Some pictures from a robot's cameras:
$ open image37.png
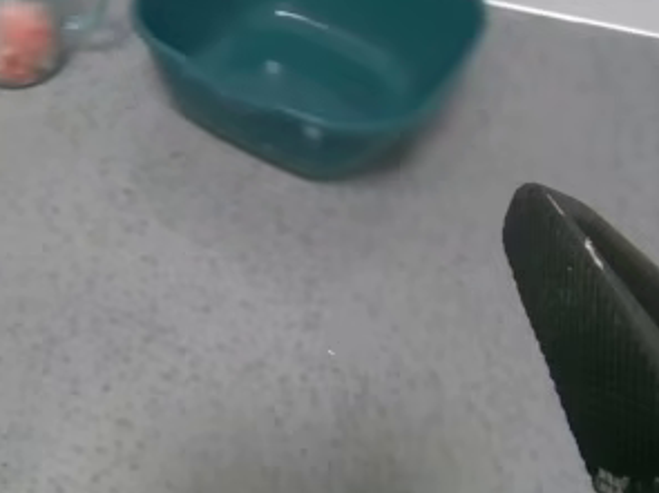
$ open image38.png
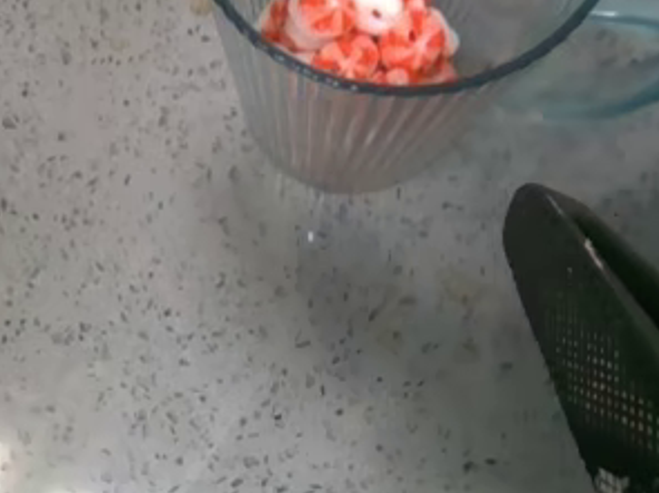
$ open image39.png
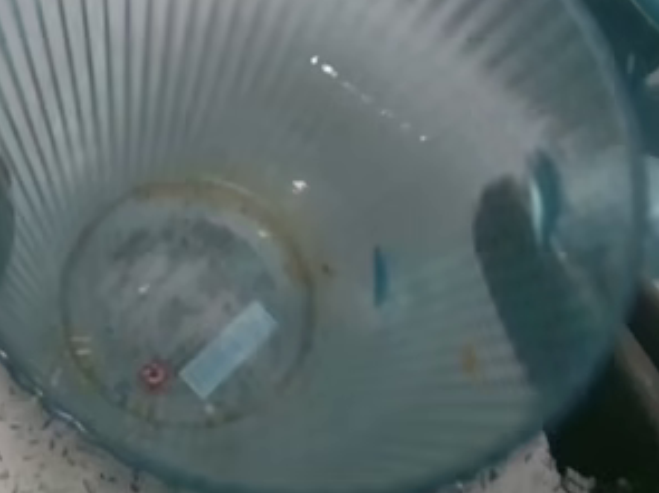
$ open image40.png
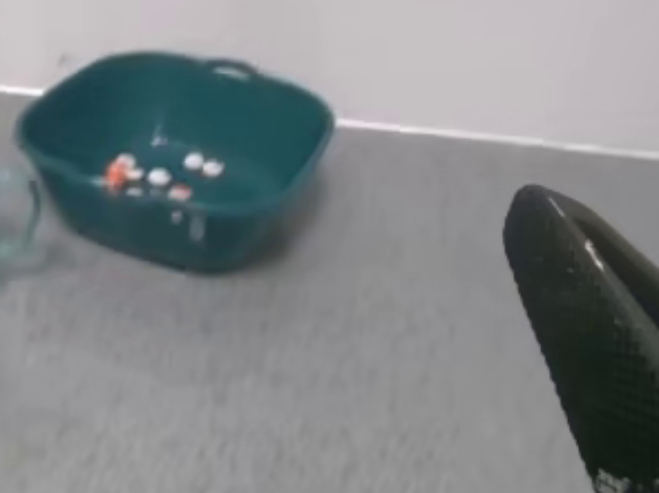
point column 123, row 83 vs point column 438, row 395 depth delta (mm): 133
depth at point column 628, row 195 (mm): 713
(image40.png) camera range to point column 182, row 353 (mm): 448
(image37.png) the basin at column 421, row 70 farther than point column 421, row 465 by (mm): 167
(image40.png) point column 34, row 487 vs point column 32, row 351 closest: point column 34, row 487
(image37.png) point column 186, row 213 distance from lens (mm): 460
